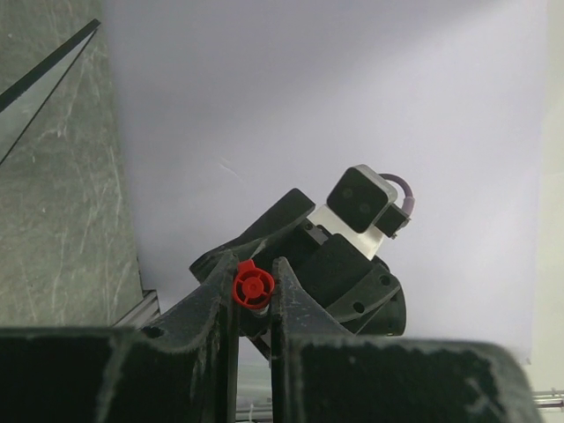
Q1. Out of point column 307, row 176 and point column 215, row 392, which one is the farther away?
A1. The more distant is point column 307, row 176.

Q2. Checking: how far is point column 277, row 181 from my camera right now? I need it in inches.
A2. Somewhere near 31 inches.

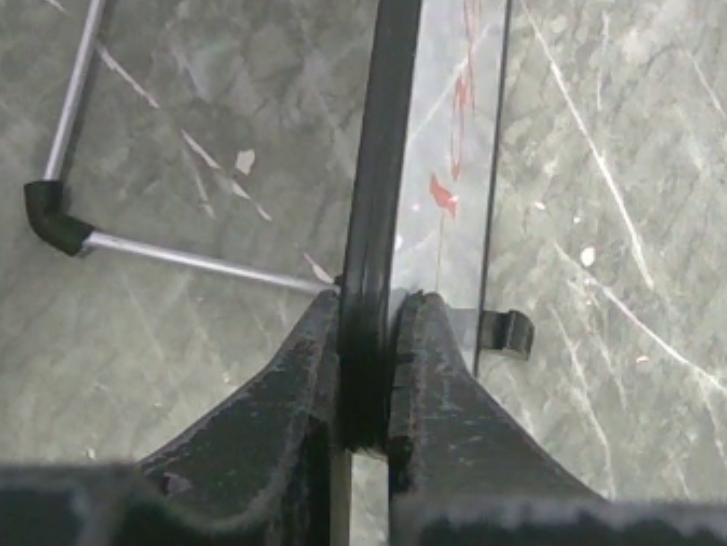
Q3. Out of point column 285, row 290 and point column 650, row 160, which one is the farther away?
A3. The more distant is point column 650, row 160.

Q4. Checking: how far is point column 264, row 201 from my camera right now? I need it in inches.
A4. Somewhere near 13 inches.

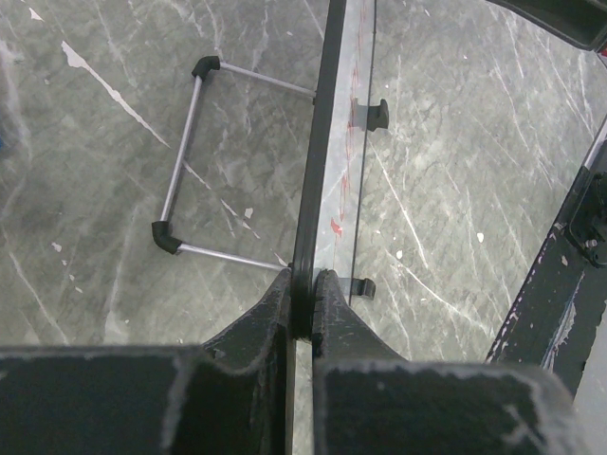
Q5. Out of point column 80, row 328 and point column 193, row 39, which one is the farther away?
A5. The more distant is point column 193, row 39.

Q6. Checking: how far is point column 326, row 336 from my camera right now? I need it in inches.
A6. Somewhere near 3 inches.

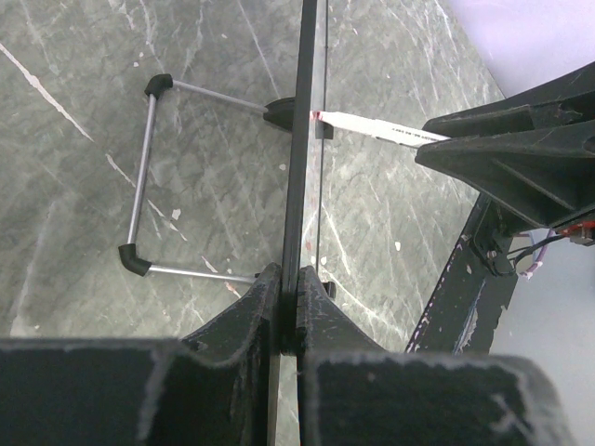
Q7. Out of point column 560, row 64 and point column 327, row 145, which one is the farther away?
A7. The more distant is point column 560, row 64.

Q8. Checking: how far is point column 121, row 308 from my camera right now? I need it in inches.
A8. Somewhere near 11 inches.

